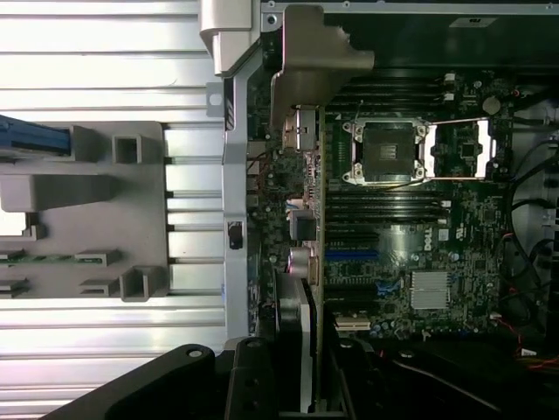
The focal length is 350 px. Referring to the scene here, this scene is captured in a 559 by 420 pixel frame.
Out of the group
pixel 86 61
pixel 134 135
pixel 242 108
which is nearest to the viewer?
pixel 242 108

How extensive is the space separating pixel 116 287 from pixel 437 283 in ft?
1.23

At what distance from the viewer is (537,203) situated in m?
0.40

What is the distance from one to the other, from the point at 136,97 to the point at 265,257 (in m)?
0.24

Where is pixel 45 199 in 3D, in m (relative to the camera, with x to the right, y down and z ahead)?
(-0.188, -0.012, 0.274)

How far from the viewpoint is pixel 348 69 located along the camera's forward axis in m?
0.10

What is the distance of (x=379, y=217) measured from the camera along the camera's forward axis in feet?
1.28

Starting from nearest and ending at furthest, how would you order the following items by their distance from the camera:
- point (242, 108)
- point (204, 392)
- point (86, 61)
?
1. point (204, 392)
2. point (242, 108)
3. point (86, 61)

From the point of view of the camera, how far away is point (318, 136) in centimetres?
12.5

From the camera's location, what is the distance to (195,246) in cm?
41.3

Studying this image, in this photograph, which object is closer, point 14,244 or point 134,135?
point 134,135

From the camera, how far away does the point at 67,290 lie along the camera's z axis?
41.0cm

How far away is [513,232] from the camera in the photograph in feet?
1.27

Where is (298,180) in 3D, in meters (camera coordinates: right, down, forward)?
(0.022, -0.037, 0.387)

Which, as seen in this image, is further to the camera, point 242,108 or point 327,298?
point 327,298

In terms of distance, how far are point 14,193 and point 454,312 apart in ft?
1.50

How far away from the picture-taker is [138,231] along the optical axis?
406 mm

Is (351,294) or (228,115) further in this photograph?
(351,294)

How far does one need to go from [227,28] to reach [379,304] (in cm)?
32.7

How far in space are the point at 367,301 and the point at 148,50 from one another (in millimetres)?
383

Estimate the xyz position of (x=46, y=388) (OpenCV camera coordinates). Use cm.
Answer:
(-29.3, 22.1, 42.9)

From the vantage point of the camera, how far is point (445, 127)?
381 mm

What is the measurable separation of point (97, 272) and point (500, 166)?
0.48 m
